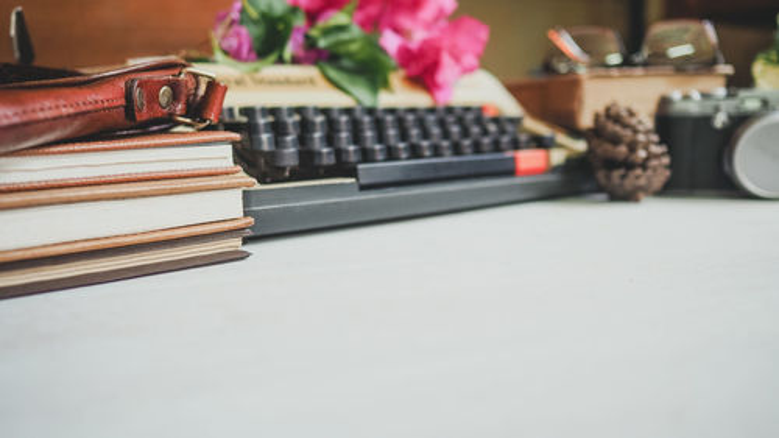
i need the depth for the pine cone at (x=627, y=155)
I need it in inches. The depth is 20.9in.
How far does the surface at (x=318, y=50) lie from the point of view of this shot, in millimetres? The depth is 580mm.
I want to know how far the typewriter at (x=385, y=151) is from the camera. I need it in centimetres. 49.2cm or so.
